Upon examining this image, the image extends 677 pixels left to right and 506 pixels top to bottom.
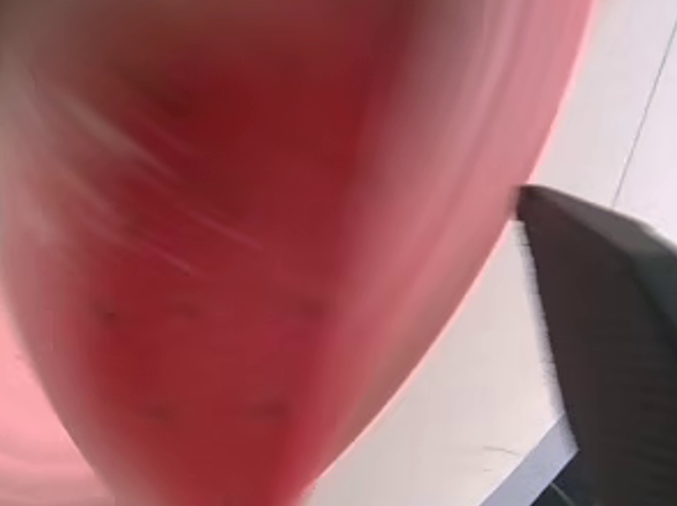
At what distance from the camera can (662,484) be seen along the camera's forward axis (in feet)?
0.309

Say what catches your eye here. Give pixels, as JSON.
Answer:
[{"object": "wedge", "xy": [256, 212]}]

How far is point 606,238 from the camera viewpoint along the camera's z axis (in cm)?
10.9

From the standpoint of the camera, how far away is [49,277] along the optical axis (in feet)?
0.470

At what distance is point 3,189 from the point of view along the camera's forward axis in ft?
0.423

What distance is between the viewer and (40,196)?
0.434ft

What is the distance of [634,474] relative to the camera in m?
0.099

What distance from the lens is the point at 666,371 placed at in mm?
94

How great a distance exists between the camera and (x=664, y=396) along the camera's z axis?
0.095 meters
